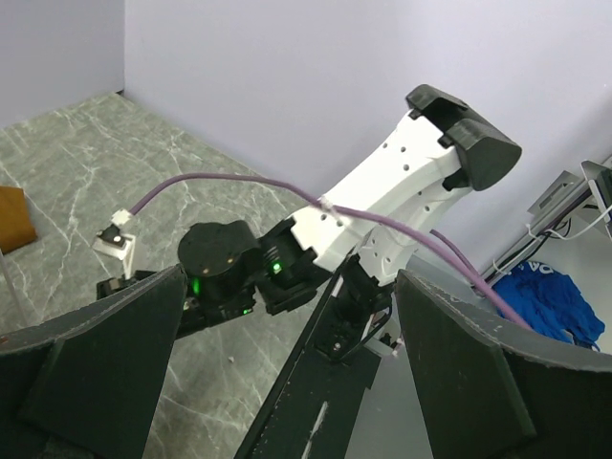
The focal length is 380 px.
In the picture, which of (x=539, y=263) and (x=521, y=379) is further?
(x=539, y=263)

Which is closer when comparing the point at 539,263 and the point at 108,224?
the point at 108,224

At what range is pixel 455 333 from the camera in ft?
0.295

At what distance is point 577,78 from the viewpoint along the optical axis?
59.0 centimetres

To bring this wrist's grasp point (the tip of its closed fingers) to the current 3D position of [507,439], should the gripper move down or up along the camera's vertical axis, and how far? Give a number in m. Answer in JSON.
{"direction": "down", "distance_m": 0.021}

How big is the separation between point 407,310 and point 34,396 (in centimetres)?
10.6

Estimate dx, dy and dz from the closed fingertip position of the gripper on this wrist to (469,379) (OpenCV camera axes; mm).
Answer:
(42, 15, -67)

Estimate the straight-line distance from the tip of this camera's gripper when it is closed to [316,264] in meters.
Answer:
0.237

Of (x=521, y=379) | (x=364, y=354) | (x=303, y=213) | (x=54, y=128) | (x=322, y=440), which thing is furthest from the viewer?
(x=54, y=128)

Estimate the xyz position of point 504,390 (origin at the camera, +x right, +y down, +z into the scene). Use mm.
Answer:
(37, 29, 68)

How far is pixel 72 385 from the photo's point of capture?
0.256 ft

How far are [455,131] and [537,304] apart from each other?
661 millimetres

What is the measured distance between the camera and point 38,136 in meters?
0.742

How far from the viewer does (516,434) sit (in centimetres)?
6.6

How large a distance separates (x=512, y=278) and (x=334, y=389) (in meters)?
0.524

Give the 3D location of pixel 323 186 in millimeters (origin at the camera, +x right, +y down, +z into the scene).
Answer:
(45, -108, 896)

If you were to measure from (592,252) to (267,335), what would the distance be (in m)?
0.723

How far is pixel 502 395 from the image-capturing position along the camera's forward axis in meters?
0.068

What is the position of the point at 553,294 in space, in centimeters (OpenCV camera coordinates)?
(56.0, 14.0, 83.5)

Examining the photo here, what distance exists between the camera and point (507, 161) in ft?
1.280

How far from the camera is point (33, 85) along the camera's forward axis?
0.744m

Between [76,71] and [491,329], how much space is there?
0.985 metres

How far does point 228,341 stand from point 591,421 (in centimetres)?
56.3

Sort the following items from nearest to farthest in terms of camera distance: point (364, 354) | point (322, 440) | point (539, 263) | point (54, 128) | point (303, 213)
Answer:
1. point (303, 213)
2. point (322, 440)
3. point (364, 354)
4. point (54, 128)
5. point (539, 263)

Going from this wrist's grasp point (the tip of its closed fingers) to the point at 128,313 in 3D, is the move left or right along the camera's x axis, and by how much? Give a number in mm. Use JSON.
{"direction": "left", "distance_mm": 43}

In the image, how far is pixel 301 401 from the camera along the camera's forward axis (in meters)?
0.545

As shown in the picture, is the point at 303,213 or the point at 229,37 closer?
the point at 303,213
